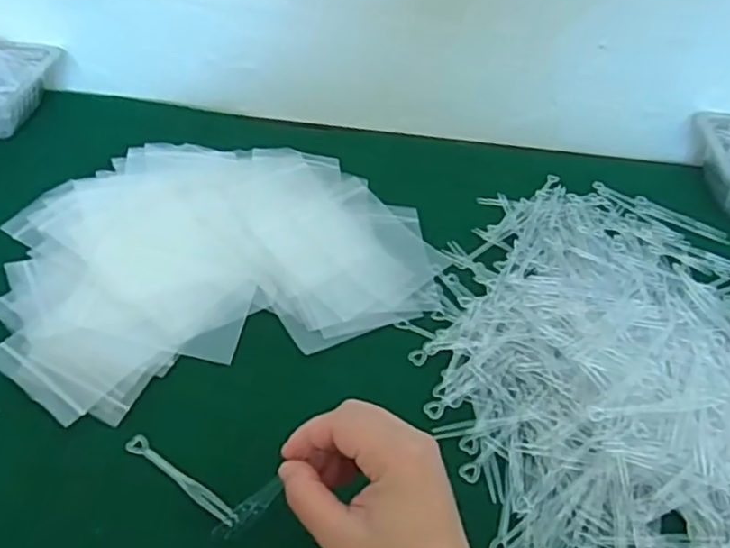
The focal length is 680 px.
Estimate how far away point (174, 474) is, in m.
0.41
